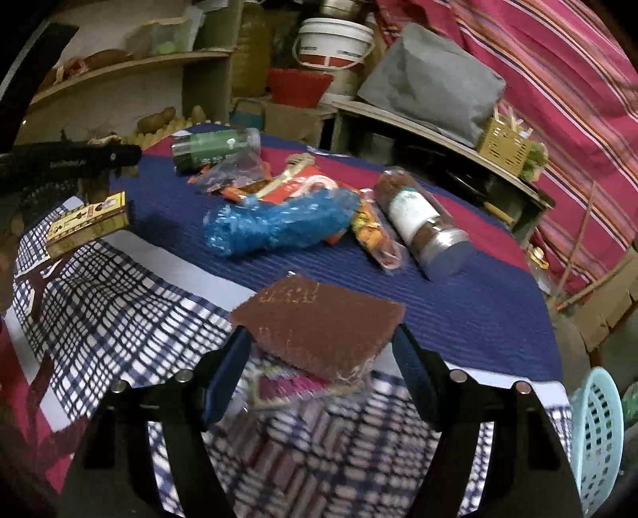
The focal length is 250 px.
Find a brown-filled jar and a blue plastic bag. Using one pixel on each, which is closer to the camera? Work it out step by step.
Brown-filled jar: at (419, 219), depth ≈ 22.4 cm
Blue plastic bag: at (275, 222), depth ≈ 19.7 cm
Depths: 19.7 < 22.4
Closer to the camera: blue plastic bag
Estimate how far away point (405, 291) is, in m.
0.211
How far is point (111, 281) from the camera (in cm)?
16.0
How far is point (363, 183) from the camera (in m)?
0.333
